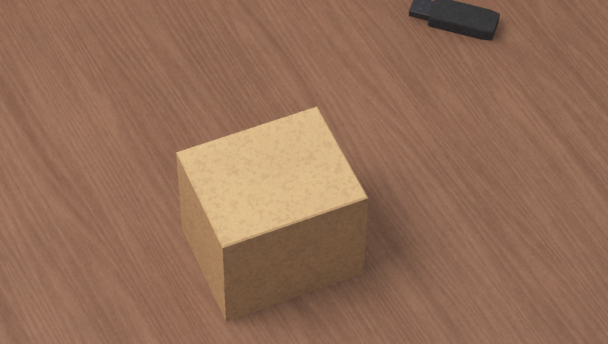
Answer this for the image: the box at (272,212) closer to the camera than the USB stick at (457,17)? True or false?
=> True
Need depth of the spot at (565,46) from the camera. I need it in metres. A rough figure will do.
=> About 0.99 m
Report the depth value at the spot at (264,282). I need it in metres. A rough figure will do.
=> About 0.86 m
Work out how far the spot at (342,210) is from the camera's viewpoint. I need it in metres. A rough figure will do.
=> About 0.84 m
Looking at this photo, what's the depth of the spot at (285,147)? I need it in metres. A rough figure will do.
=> About 0.86 m
